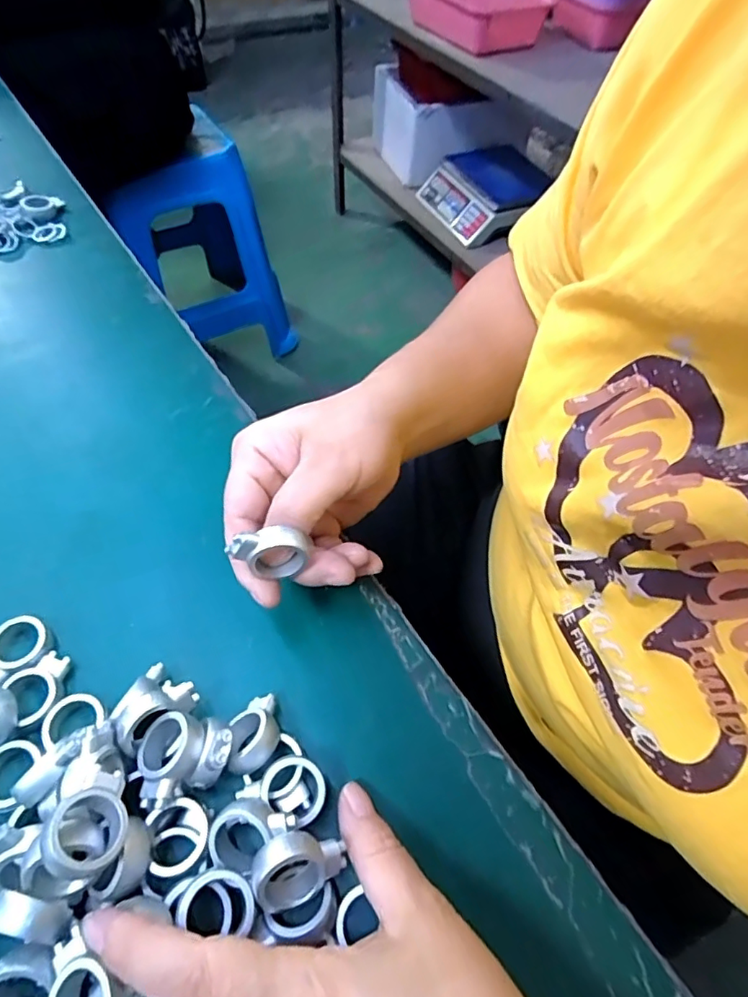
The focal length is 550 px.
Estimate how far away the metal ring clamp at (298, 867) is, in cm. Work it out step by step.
Opposite edges: (252, 866), (346, 866)
Real size ≈ 3.4 cm
Size in pixels = 346 - 252 = 94 px
Depth = focal length × real size / size in pixels = 550 × 3.4 / 94 = 19.9 cm
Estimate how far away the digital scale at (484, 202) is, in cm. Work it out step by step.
Opposite edges: (517, 150), (445, 226)
Real size ≈ 28.1 cm
Size in pixels = √((517 - 445)² + (226 - 150)²) = 105 px
Depth = focal length × real size / size in pixels = 550 × 28.1 / 105 = 147.2 cm
